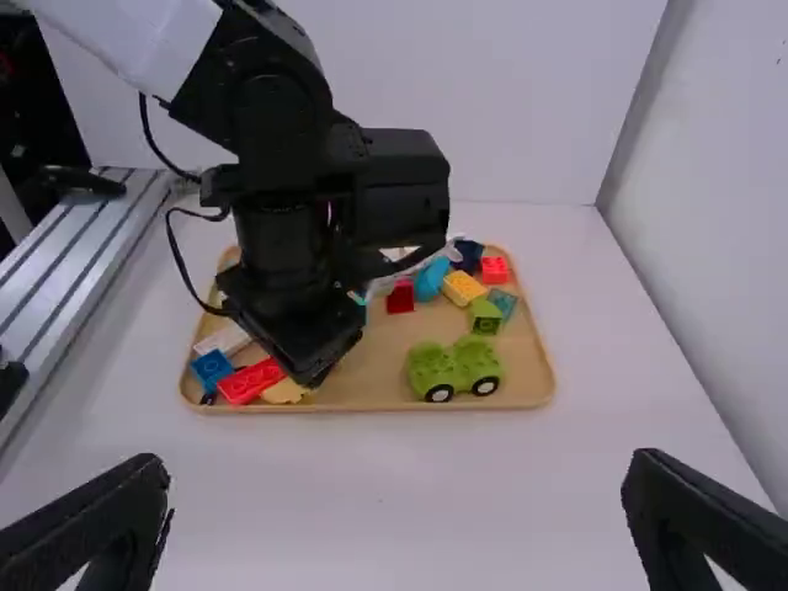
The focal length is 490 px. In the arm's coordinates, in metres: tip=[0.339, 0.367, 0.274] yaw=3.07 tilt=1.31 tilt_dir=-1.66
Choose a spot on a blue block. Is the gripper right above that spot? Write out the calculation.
Blue block: pixel (212, 366)
Spot straight below the gripper: below the image
Gap right in the image: about -0.164 m
Gap up in the image: about 0.266 m
Image right, in the arm's axes = (cos(yaw), sin(yaw)) = (cos(3.07), sin(3.07)) = (-0.997, 0.072)
Image up, in the arm's axes = (-sin(yaw), cos(yaw)) = (-0.072, -0.997)
Move = gap right * image right + gap up * image up = -0.164 * (-0.997, 0.072) + 0.266 * (-0.072, -0.997) = (0.144, -0.277) m
New position = tip + move = (0.339, 0.367) + (0.144, -0.277) = (0.483, 0.090) m
Distance to move = sqrt(0.144^2 + (-0.277)^2) = 0.312 m
Lined up (within 0.02 m)? 0.312 >= 0.02, so no
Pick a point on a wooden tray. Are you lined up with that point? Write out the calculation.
Wooden tray: pixel (367, 381)
Spot straight below the gripper: below the image
Gap right in the image: about -0.013 m
Gap up in the image: about 0.276 m
Image right, in the arm's axes = (cos(yaw), sin(yaw)) = (cos(3.07), sin(3.07)) = (-0.997, 0.072)
Image up, in the arm's axes = (-sin(yaw), cos(yaw)) = (-0.072, -0.997)
Move = gap right * image right + gap up * image up = -0.013 * (-0.997, 0.072) + 0.276 * (-0.072, -0.997) = (-0.007, -0.276) m
New position = tip + move = (0.339, 0.367) + (-0.007, -0.276) = (0.332, 0.091) m
Distance to move = sqrt((-0.007)^2 + (-0.276)^2) = 0.276 m
Lined up (within 0.02 m)? 0.276 >= 0.02, so no
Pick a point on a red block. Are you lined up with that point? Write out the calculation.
Red block: pixel (241, 387)
Spot straight below the gripper: below the image
Gap right in the image: about -0.133 m
Gap up in the image: about 0.249 m
Image right, in the arm's axes = (cos(yaw), sin(yaw)) = (cos(3.07), sin(3.07)) = (-0.997, 0.072)
Image up, in the arm's axes = (-sin(yaw), cos(yaw)) = (-0.072, -0.997)
Move = gap right * image right + gap up * image up = -0.133 * (-0.997, 0.072) + 0.249 * (-0.072, -0.997) = (0.115, -0.258) m
New position = tip + move = (0.339, 0.367) + (0.115, -0.258) = (0.454, 0.109) m
Distance to move = sqrt(0.115^2 + (-0.258)^2) = 0.282 m
Lined up (within 0.02 m)? 0.282 >= 0.02, so no
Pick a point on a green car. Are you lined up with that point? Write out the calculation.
Green car: pixel (441, 372)
Spot straight below the gripper: below the image
Gap right in the image: about 0.061 m
Gap up in the image: about 0.270 m
Image right, in the arm's axes = (cos(yaw), sin(yaw)) = (cos(3.07), sin(3.07)) = (-0.997, 0.072)
Image up, in the arm's axes = (-sin(yaw), cos(yaw)) = (-0.072, -0.997)
Move = gap right * image right + gap up * image up = 0.061 * (-0.997, 0.072) + 0.270 * (-0.072, -0.997) = (-0.080, -0.265) m
New position = tip + move = (0.339, 0.367) + (-0.080, -0.265) = (0.259, 0.102) m
Distance to move = sqrt((-0.080)^2 + (-0.265)^2) = 0.277 m
Lined up (within 0.02 m)? 0.277 >= 0.02, so no
